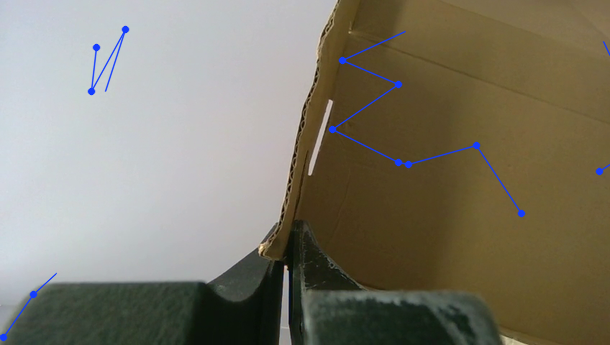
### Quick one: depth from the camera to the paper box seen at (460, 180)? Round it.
approx. 10 inches

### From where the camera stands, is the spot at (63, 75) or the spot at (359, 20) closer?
the spot at (359, 20)

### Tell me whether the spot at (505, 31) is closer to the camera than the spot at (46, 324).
no

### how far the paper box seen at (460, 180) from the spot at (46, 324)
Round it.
approx. 10 inches

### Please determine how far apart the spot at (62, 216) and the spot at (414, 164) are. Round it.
approx. 22 inches

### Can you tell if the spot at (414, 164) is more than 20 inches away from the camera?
no

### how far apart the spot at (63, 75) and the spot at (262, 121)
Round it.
approx. 12 inches

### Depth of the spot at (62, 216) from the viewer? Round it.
approx. 20 inches

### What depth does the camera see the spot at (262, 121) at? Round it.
approx. 20 inches

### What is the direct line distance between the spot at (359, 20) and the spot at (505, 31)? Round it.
approx. 5 inches

